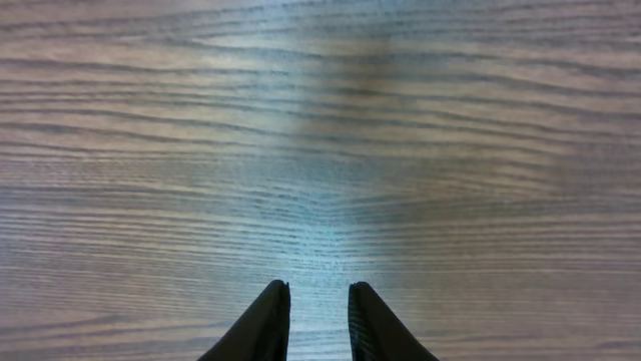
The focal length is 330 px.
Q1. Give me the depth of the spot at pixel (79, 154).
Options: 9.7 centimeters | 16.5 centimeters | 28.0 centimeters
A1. 16.5 centimeters

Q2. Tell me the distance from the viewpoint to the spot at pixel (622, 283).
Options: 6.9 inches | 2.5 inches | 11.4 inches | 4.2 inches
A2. 6.9 inches

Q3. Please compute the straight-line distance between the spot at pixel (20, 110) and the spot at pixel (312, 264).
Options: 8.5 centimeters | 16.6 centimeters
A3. 16.6 centimeters

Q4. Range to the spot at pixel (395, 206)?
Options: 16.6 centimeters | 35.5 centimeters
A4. 16.6 centimeters

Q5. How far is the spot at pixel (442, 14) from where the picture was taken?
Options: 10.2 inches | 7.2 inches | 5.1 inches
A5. 5.1 inches

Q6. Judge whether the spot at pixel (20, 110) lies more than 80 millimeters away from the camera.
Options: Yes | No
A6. Yes

